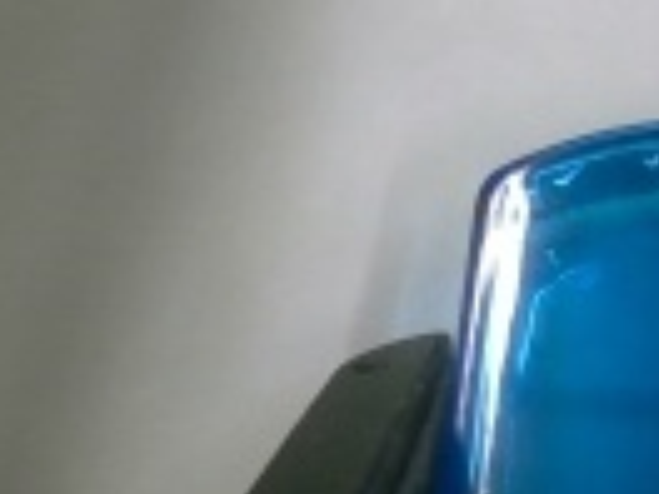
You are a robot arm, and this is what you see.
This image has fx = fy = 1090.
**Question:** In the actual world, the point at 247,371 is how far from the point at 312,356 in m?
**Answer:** 0.007 meters

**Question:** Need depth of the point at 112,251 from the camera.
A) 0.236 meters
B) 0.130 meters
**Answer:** B)

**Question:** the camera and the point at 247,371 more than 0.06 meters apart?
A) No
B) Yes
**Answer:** B)

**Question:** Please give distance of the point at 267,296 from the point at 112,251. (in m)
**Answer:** 0.018 meters

